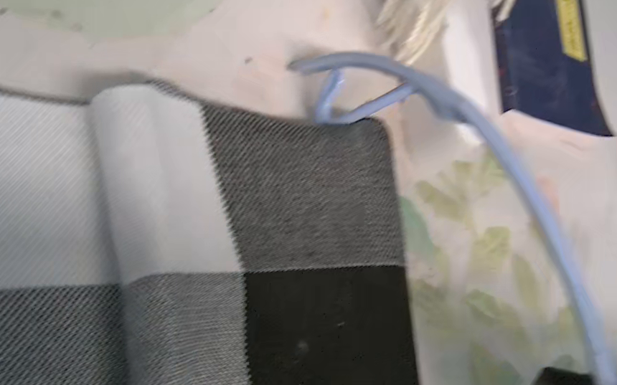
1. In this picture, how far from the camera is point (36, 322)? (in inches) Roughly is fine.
7 in.
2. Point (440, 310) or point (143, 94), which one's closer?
Point (143, 94).
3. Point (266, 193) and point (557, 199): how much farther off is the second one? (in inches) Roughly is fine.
6 in.
